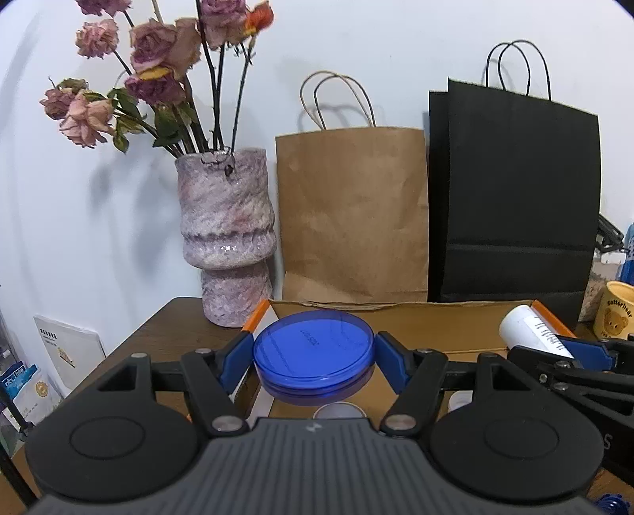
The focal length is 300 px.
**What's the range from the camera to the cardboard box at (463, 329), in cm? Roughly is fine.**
31 centimeters.

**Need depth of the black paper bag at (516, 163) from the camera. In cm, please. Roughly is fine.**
28 centimeters.

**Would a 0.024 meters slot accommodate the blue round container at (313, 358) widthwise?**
Nope.

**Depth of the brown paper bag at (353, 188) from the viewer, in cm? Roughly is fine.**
37 centimeters.

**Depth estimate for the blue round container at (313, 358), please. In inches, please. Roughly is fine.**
5 inches.

